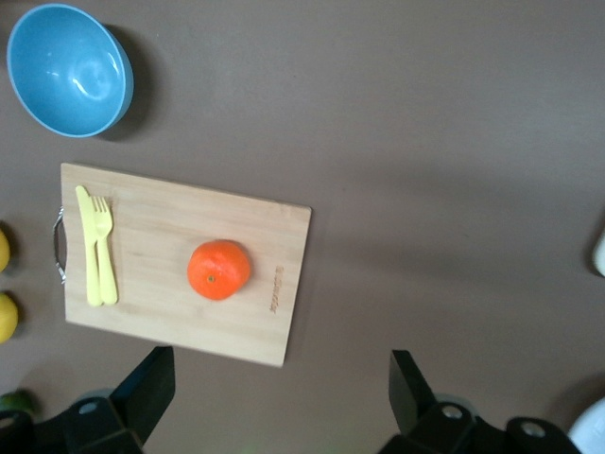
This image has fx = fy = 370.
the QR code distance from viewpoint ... no QR code visible
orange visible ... yes
